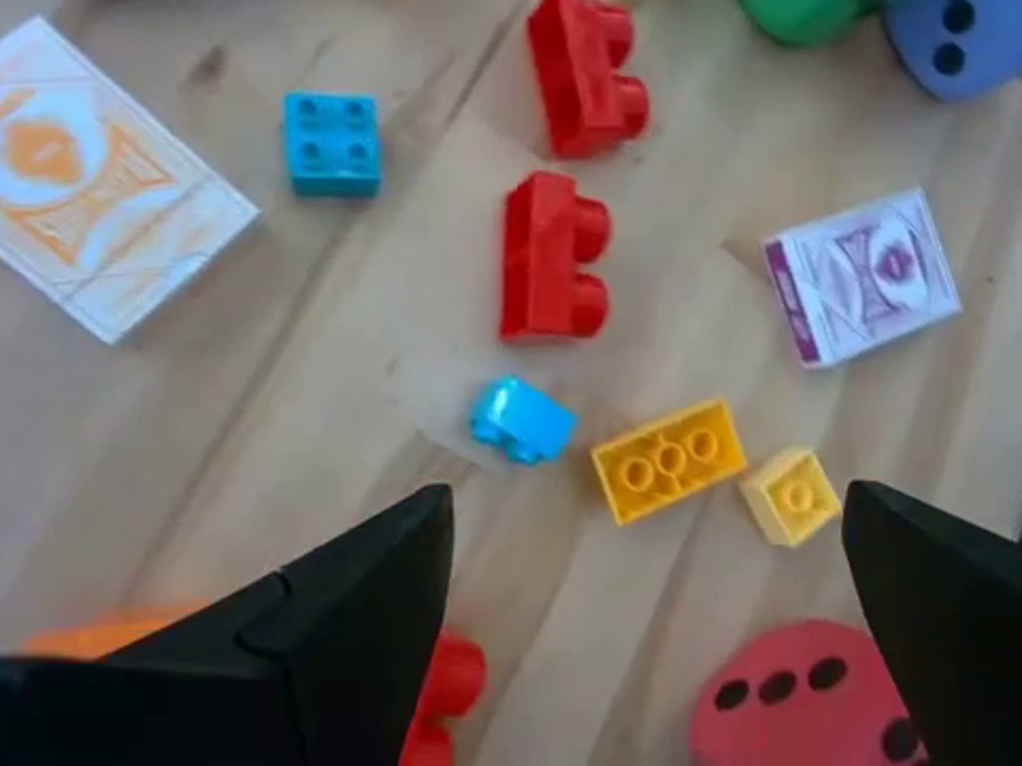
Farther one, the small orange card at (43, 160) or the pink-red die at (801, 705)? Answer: Farther: the pink-red die
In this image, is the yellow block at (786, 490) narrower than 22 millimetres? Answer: No.
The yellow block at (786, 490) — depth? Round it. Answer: It's about 30 centimetres away.
